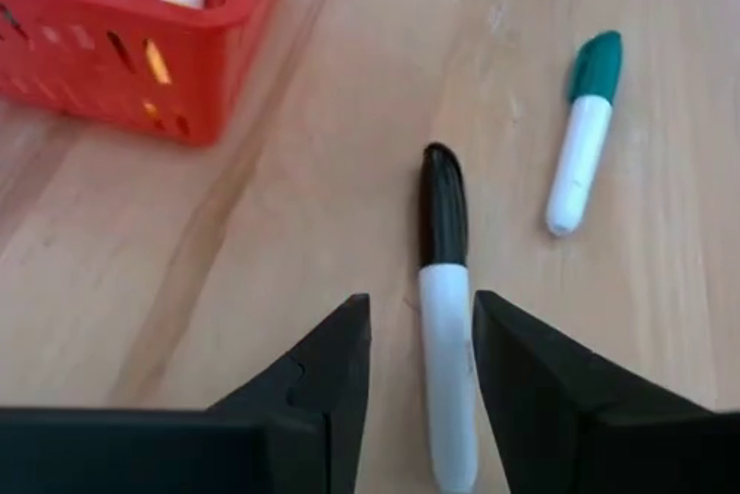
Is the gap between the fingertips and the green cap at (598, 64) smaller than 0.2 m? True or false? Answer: True
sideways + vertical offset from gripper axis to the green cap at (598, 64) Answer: 0.068 m right, then 0.051 m up
